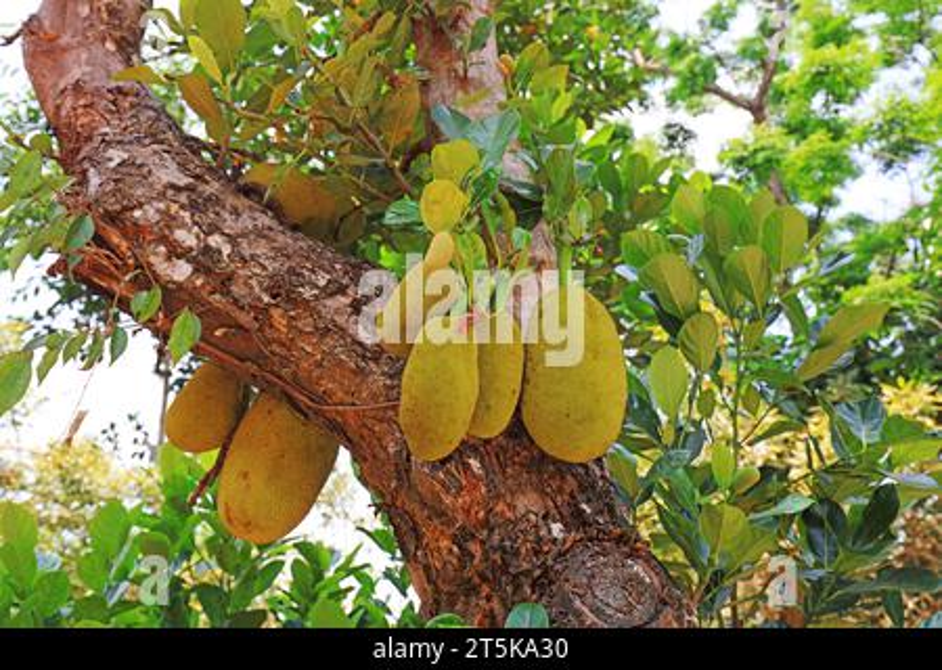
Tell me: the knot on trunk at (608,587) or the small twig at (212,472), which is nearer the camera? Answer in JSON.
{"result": "knot on trunk"}
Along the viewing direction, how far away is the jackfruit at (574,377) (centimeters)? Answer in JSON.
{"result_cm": 304}
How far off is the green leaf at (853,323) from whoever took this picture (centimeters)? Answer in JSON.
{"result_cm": 345}
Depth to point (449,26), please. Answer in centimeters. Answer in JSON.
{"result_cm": 386}
